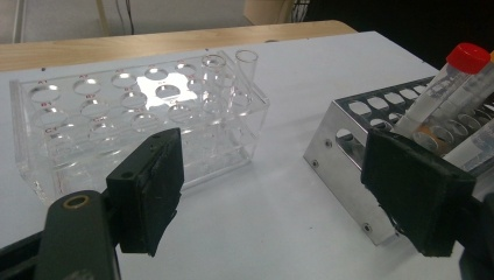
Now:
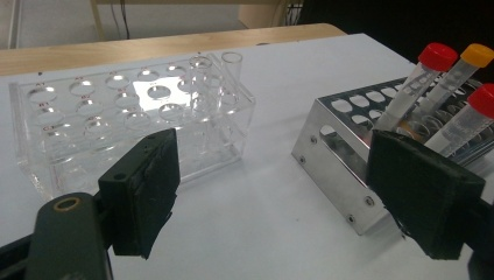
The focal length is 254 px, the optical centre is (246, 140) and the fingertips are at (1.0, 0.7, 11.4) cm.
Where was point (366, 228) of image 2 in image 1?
[384, 238]
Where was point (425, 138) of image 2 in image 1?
[451, 145]
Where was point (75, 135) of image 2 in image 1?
[79, 137]
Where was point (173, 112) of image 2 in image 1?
[182, 113]
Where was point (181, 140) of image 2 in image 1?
[189, 143]
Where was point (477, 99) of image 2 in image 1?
out of view
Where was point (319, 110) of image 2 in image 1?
[336, 112]
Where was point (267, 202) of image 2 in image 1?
[278, 208]
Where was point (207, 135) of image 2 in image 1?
[217, 138]
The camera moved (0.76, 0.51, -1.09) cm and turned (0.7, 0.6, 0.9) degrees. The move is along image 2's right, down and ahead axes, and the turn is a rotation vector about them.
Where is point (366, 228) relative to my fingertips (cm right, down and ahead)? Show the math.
Match in image 1: (384, 238)
Lens distortion: small
With the camera's turn undone = (384, 238) rotated by (-0.7, -0.6, -0.9) degrees = (383, 239)
Shift in x = 383 - 366 = 17 px
Pixels from centre = 383 - 246 = 137 px
Depth = (focal length * move right - pixels from centre * move ahead) / shift = (254 * 0.76 - 137 * (-1.09)) / 17 = (193.04 - (-149.33)) / 17 = 342.37 / 17 = 20.1 cm
Right of the camera = (x - centre x) * depth / focal length = (366 - 246) * 20.1 / 254 = 9.5 cm
Down from the camera = (y - centre y) * depth / focal length = (228 - 140) * 20.1 / 254 = 7.0 cm
From the fingertips = (right, down, depth) - fingertips = (9.5, 7.0, 20.1) - (1.0, 0.7, 11.4) = (8.5, 6.3, 8.7) cm
Between the fingers? no
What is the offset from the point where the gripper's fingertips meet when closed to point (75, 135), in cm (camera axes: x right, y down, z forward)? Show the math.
Match in image 1: (79, 137)
Lens distortion: small
With the camera's turn undone = (79, 137) rotated by (-0.7, -0.6, -0.9) degrees = (75, 143)
Shift in y = 143 - 135 = 8 px, too small to triangulate
Depth ≈ 15.6 cm
Right of the camera ≈ -10.7 cm
Down from the camera ≈ -0.3 cm
From the fingertips = (right, down, depth) - fingertips = (-10.7, -0.3, 15.6) - (1.0, 0.7, 11.4) = (-11.7, -1.0, 4.2) cm
Between the fingers? no
